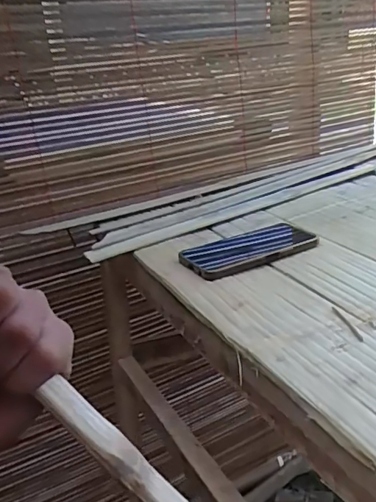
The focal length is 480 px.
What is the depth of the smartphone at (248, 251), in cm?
59.1
